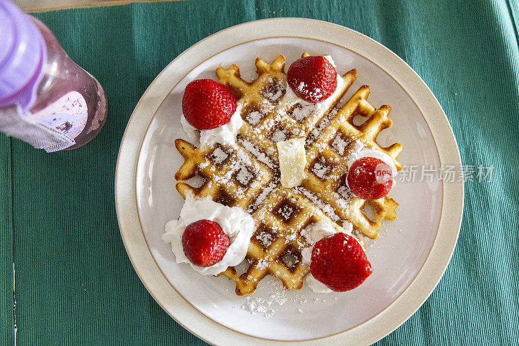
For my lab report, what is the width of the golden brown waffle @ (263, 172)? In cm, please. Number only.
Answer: 17.1
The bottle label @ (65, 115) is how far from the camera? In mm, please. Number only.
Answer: 379
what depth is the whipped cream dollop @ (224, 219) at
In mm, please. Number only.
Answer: 389
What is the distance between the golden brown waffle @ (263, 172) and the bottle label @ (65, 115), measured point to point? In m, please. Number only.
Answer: 0.146
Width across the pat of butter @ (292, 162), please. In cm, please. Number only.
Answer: 1.9
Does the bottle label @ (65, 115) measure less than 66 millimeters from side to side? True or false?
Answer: true
